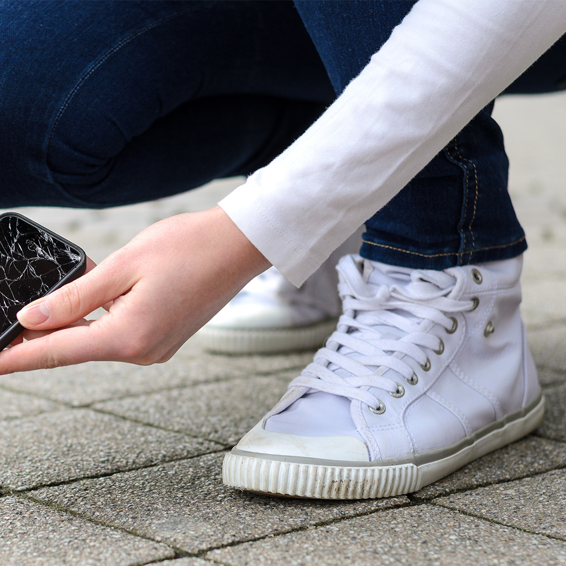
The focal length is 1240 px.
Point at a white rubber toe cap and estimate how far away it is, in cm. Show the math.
Location: (303, 446)
Edges: (238, 443), (368, 454)
Size in pixels = √((368 − 238)² + (454 − 443)²) = 130 px
True size ≈ 8.3 cm
Distance from the camera = focal length × true size ÷ size in pixels = 1240 × 8.3 ÷ 130 = 79.2 cm
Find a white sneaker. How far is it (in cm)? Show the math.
Location: (400, 387)
Edges: (243, 488), (519, 302)
Size in pixels = √((519 − 243)² + (488 − 302)²) = 333 px
True size ≈ 22.5 cm
Distance from the camera = focal length × true size ÷ size in pixels = 1240 × 22.5 ÷ 333 = 83.8 cm
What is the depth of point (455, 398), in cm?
84.7
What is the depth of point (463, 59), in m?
0.717
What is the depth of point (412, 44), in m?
0.721
